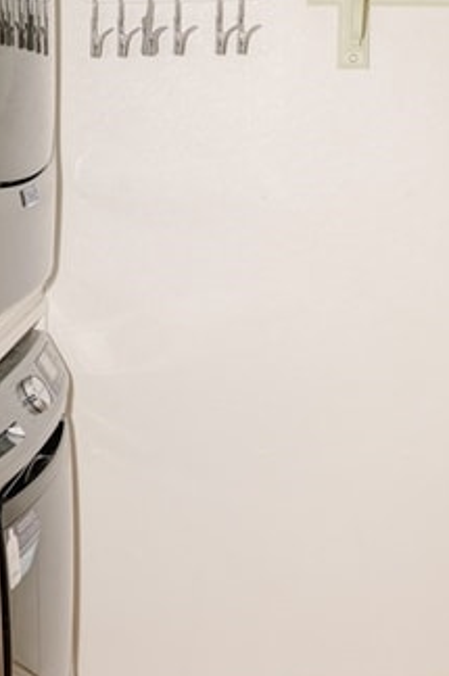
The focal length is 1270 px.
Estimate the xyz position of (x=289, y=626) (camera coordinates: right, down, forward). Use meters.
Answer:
(0.14, 0.63, 2.80)

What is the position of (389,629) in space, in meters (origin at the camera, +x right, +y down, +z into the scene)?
(0.36, 0.63, 2.79)

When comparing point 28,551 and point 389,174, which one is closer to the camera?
point 28,551

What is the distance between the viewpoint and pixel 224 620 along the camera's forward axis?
2.81m

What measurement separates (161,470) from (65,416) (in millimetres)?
335

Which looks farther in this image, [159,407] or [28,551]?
[159,407]

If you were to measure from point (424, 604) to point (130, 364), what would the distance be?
2.71 feet

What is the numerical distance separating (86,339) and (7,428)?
0.60 metres

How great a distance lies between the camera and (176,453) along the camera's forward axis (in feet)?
8.95

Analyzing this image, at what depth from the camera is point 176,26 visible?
250cm

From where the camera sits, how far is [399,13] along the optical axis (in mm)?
2474

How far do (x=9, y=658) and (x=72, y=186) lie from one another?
964 millimetres

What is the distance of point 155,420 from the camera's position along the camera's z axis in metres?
2.71

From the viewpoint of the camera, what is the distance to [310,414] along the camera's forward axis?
2696mm

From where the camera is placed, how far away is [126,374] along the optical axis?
2.69 metres

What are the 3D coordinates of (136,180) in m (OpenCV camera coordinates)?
(-0.18, -0.32, 2.59)

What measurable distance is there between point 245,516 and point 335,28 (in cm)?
104

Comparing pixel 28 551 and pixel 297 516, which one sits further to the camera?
pixel 297 516

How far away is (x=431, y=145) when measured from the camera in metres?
2.54

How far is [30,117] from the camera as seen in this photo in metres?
2.13

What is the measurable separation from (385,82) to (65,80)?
64 centimetres
